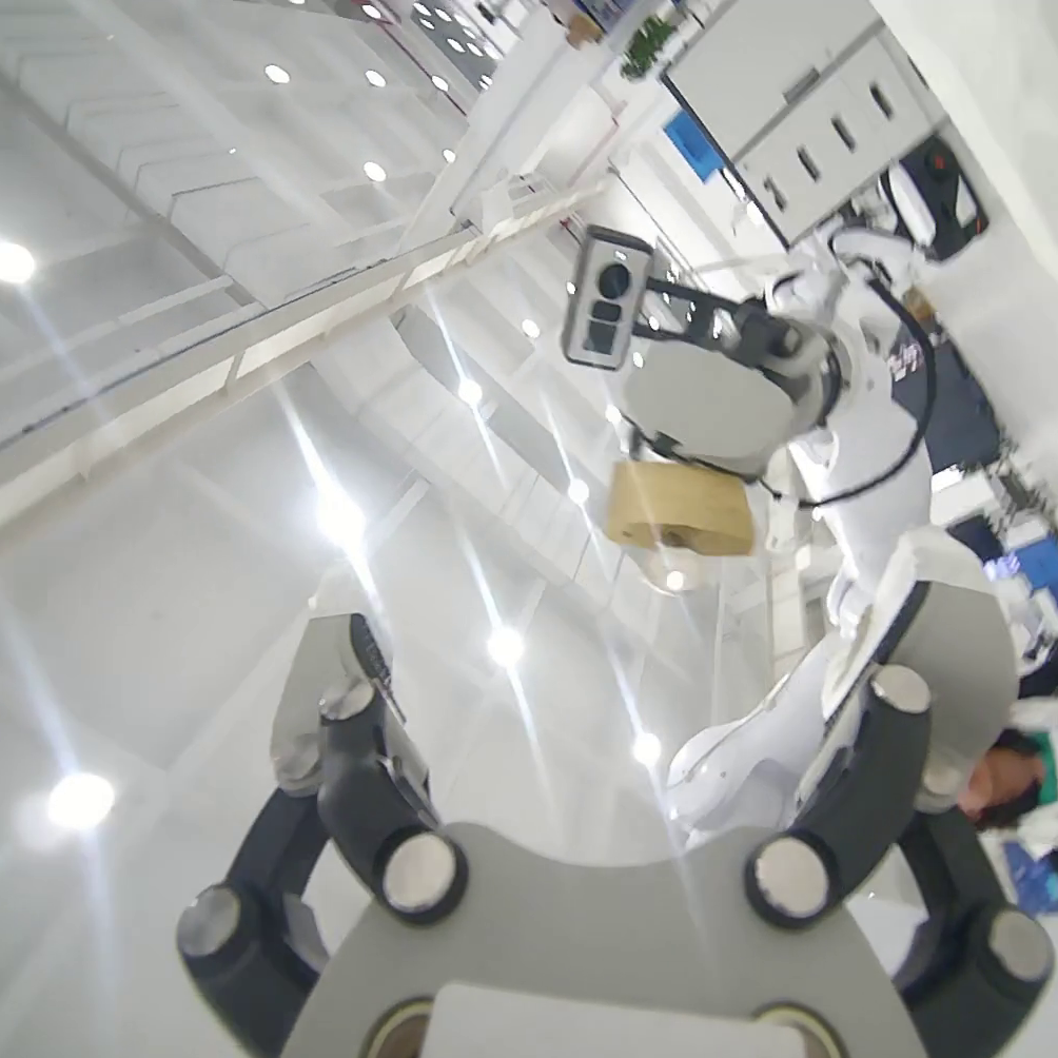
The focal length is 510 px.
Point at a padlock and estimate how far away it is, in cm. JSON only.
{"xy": [684, 509], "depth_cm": 15.4}
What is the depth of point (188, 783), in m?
2.498
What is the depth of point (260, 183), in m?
3.797
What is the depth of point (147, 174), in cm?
325.8
